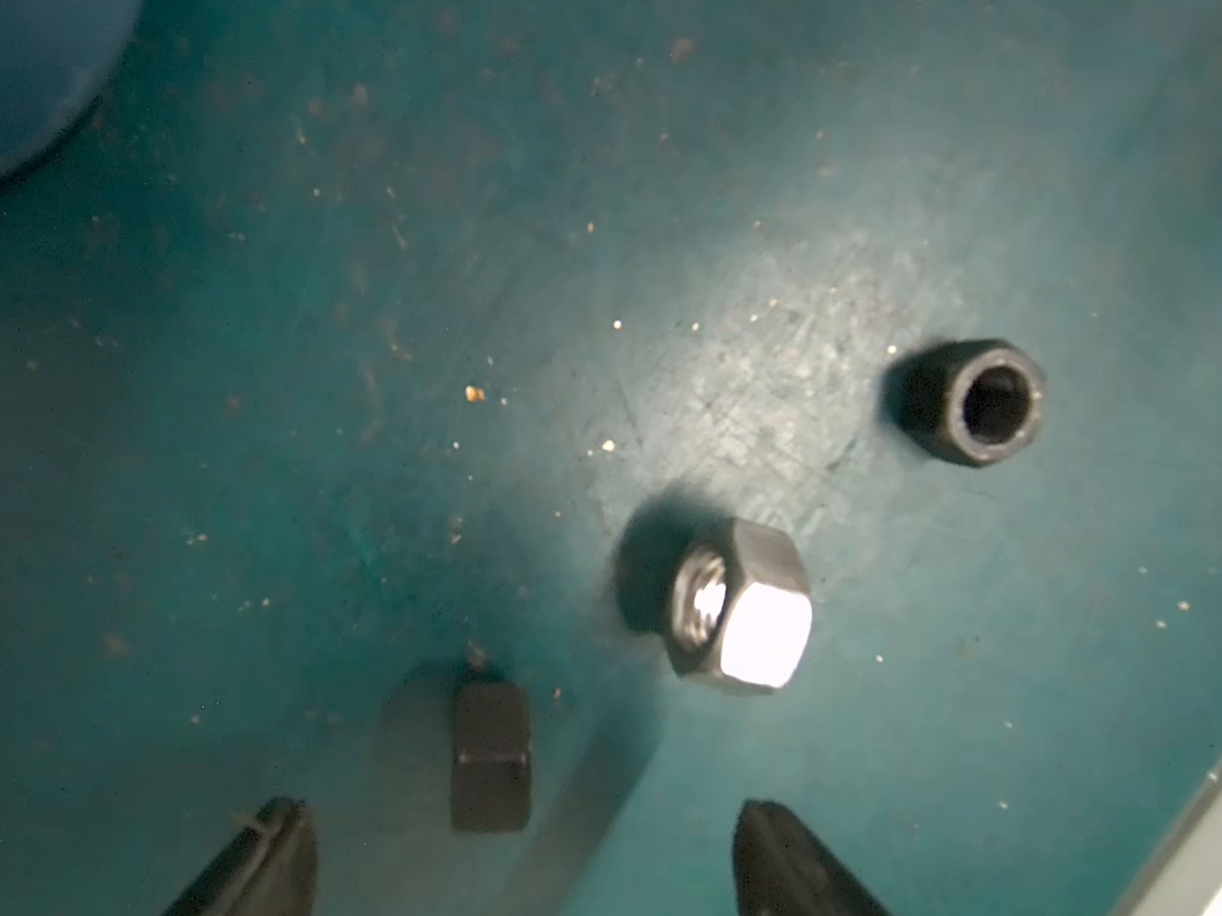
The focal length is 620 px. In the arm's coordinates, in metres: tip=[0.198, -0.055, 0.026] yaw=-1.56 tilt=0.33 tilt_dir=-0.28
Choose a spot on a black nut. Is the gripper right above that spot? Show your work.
Black nut: pixel (491, 760)
Spot straight below the gripper: (525, 829)
Offset right in the picture ≈ -0.005 m
Offset up in the picture ≈ 0.012 m
Picture right, in the arm's axes = (cos(yaw), sin(yaw)) = (cos(-1.56), sin(-1.56)) = (0.011, -1.000)
Picture up, in the arm's axes = (-sin(yaw), cos(yaw)) = (1.000, 0.011)
Move = offset right × picture right + offset up × picture up = -0.005 × (0.011, -1.000) + 0.012 × (1.000, 0.011) = (0.012, 0.005) m
Goal = tip + move = (0.198, -0.055) + (0.012, 0.005) = (0.210, -0.050) m
Length of the move = √(0.012² + 0.005²) = 0.013 m
Lined up (within 0.02 m)? 0.013 < 0.02, so yes
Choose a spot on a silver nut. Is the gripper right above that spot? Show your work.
Silver nut: pixel (737, 607)
Spot straight below the gripper: (525, 829)
Offset right in the picture ≈ 0.030 m
Offset up in the picture ≈ 0.035 m
Picture right, in the arm's axes = (cos(yaw), sin(yaw)) = (cos(-1.56), sin(-1.56)) = (0.011, -1.000)
Picture up, in the arm's axes = (-sin(yaw), cos(yaw)) = (1.000, 0.011)
Move = offset right × picture right + offset up × picture up = 0.030 × (0.011, -1.000) + 0.035 × (1.000, 0.011) = (0.035, -0.030) m
Goal = tip + move = (0.198, -0.055) + (0.035, -0.030) = (0.233, -0.085) m
Length of the move = √(0.035² + (-0.030)²) = 0.046 m
Lined up (within 0.02 m)? 0.046 ≥ 0.02, so no
